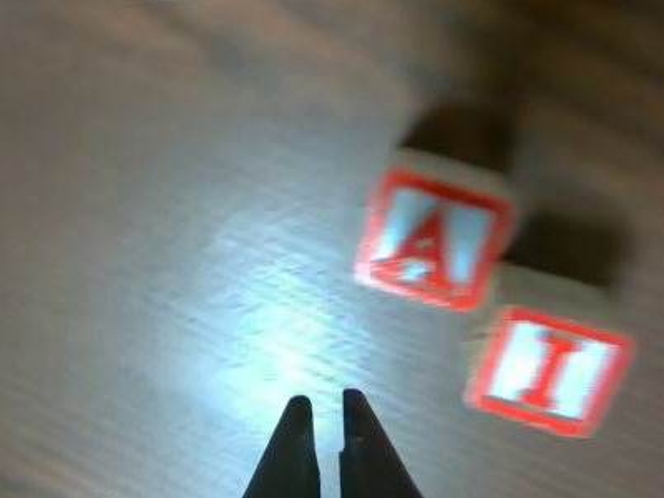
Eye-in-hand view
Input: what's the real distance point (419, 171) to the cube @ (430, 243)
A rough figure will do.
Output: 17 mm.
Input: what's the real distance point (585, 472) to point (85, 201)
(A) 368 mm (B) 181 mm (C) 751 mm (D) 88 mm
Output: B
Input: what's the real distance point (289, 219) to point (241, 442)
(A) 60 mm (B) 86 mm
Output: B
Input: what's the real distance point (131, 455) to point (596, 454)
(A) 458 mm (B) 324 mm (C) 162 mm (D) 229 mm
Output: C
Input: For this image, determine the depth of the cube @ (430, 243).
(A) 79 mm (B) 125 mm
Output: B
Input: How far back from the lens is point (241, 442)?
(A) 192 mm (B) 108 mm
Output: A
Input: What's the camera's distance to point (131, 455)?
(A) 395 mm (B) 203 mm
Output: B
